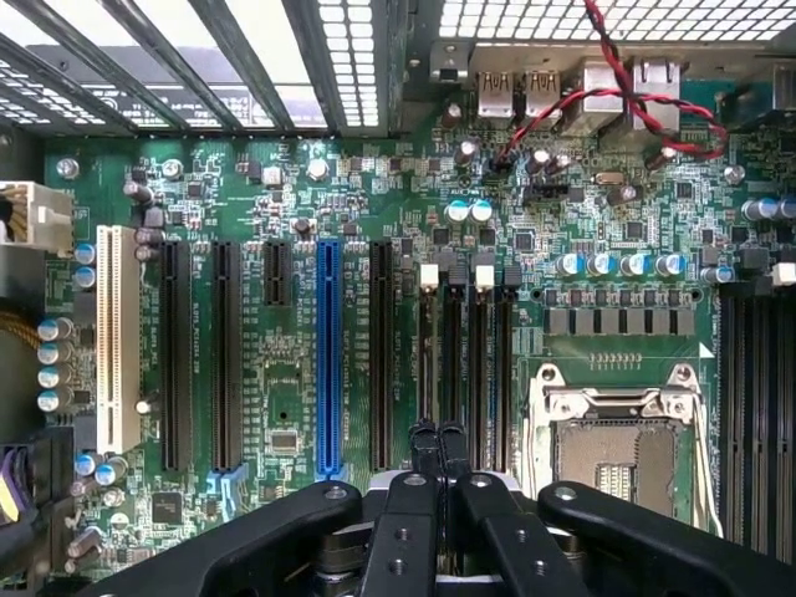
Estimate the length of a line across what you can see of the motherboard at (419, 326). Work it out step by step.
Real size ≈ 26.9 cm
Opposite edges: (47, 354), (720, 304)
Apparent size = √((720 - 47)² + (354 - 304)²) = 675 px
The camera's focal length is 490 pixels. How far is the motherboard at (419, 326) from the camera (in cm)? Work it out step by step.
Distance from the camera = focal length × real size / apparent size = 490 × 26.9 / 675 = 19.5 cm
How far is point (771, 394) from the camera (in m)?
0.200
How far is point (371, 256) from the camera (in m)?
0.189
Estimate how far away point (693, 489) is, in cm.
20.0
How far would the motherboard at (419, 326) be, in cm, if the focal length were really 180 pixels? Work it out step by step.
Distance from the camera = focal length × real size / apparent size = 180 × 26.9 / 675 = 7.2 cm
